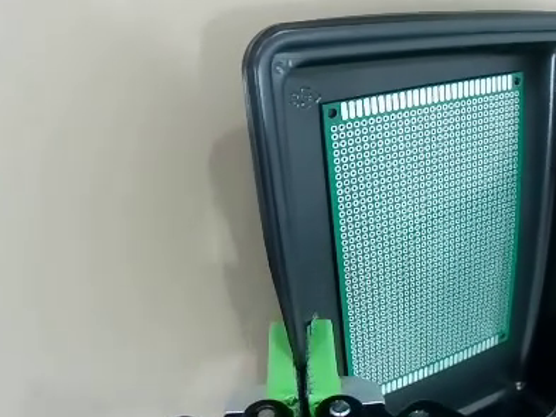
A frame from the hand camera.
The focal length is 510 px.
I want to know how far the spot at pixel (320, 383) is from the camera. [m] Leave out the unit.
0.114
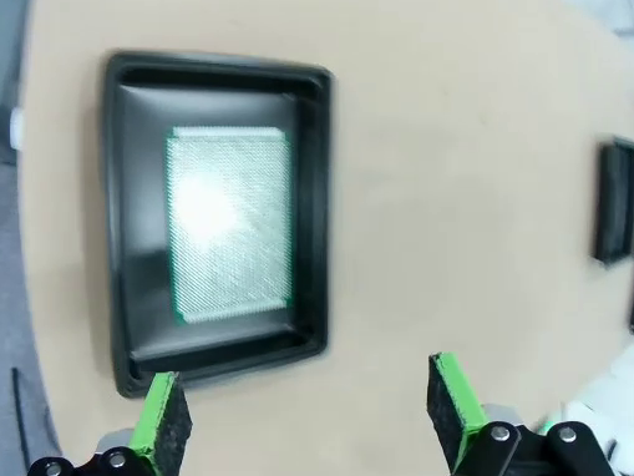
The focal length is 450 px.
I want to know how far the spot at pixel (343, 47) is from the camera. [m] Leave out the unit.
0.302
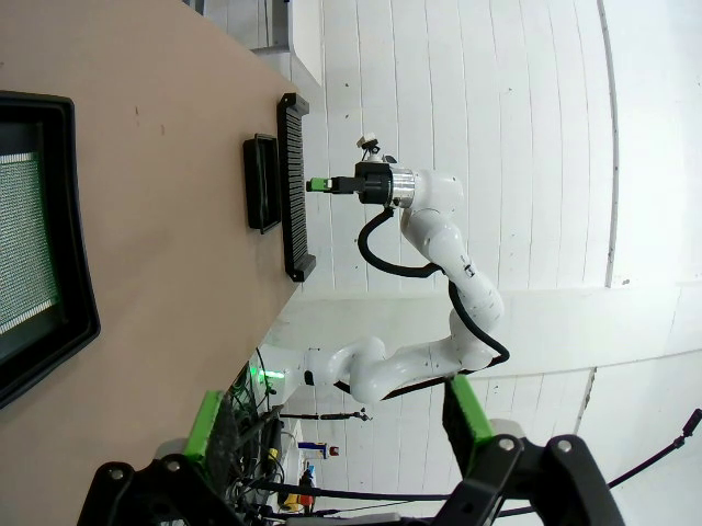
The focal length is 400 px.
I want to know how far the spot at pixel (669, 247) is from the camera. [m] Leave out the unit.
1.959
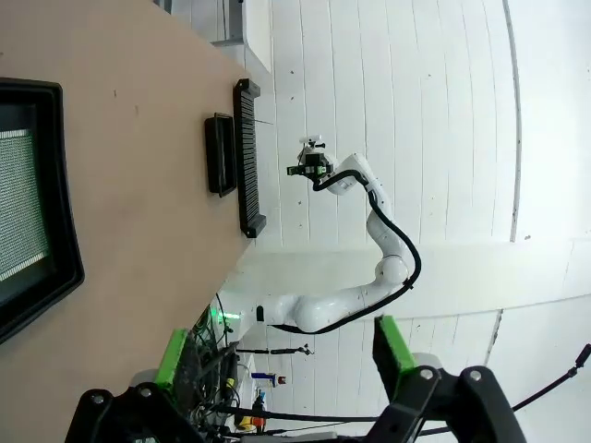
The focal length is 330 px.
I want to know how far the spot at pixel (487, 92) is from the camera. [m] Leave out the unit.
1.860
